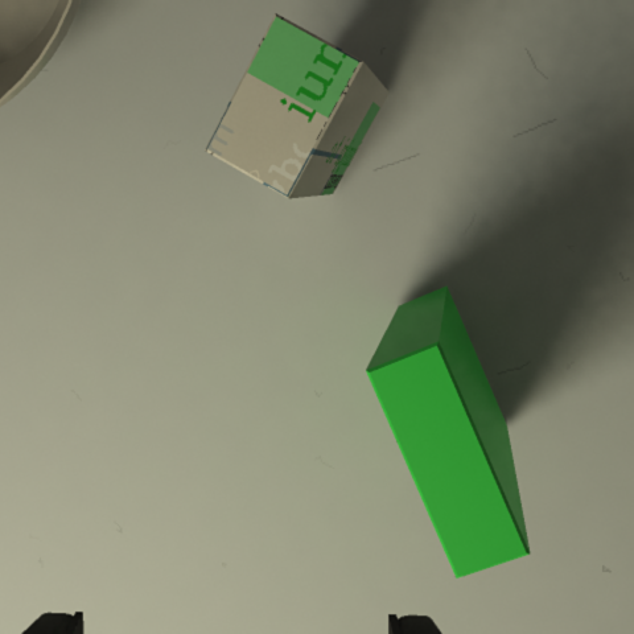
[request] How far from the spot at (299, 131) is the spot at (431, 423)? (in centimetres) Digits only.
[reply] 9
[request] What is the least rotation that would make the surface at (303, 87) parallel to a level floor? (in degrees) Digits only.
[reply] 0
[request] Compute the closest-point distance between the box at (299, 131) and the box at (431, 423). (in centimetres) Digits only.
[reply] 5
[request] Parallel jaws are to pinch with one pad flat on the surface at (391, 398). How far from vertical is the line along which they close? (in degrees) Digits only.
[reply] 0
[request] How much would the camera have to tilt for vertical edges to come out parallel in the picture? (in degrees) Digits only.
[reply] 78
